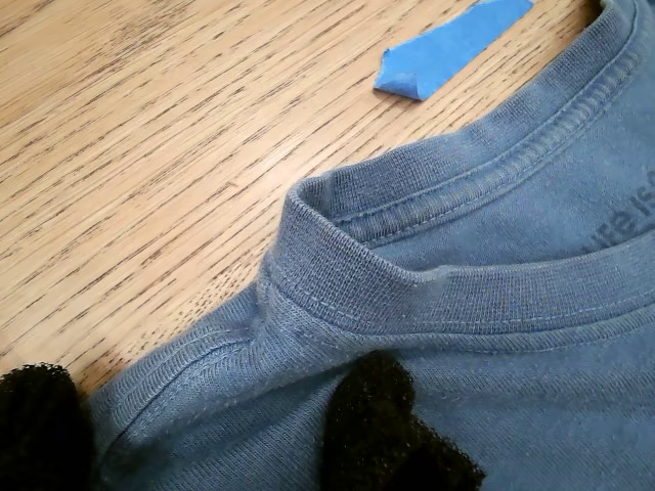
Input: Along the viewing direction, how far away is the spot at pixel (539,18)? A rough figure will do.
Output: 0.11 m.
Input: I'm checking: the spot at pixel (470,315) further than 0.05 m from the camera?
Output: Yep.
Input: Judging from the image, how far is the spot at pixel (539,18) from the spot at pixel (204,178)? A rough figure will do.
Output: 0.11 m.
